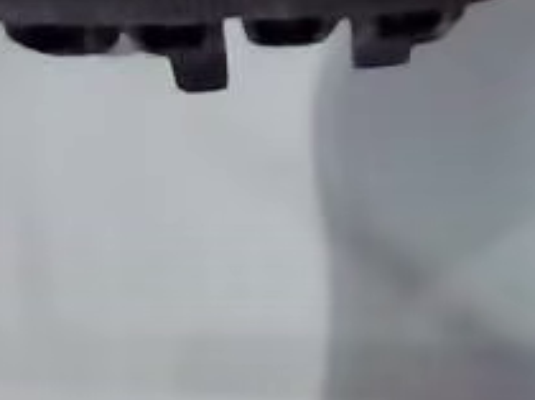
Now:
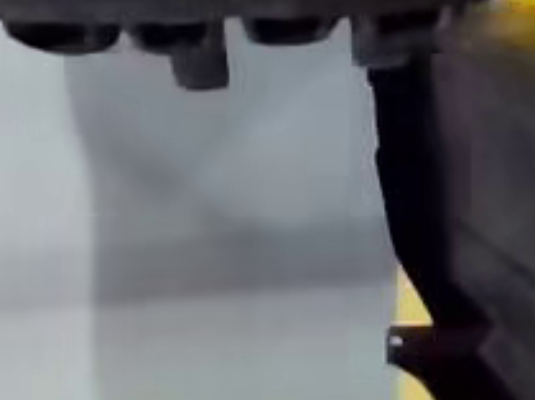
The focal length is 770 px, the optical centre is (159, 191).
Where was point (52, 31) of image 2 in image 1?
on the gripper
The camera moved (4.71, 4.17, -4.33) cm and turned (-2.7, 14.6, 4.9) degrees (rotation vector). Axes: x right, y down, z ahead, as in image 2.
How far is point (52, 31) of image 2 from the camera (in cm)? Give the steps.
In image 1: it moves with the camera, so can't triangulate
Estimated depth ≈ 9.9 cm
